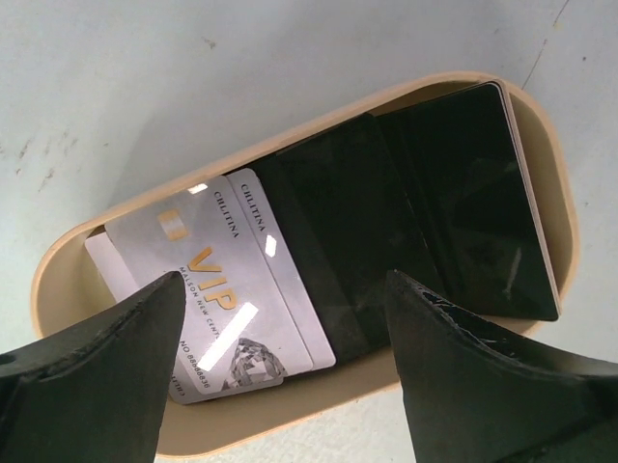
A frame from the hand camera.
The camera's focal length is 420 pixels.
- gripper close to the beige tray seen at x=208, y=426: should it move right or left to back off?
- Right
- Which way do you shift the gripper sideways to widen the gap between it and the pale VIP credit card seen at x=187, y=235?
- Right
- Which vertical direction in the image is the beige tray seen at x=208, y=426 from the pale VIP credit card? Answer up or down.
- Down
